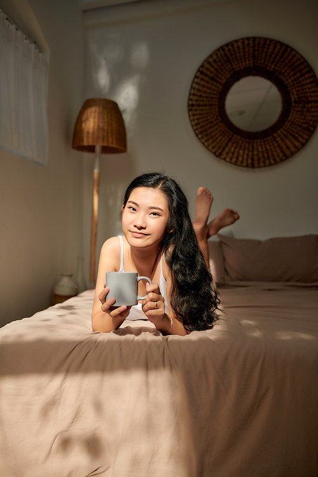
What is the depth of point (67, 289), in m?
2.590
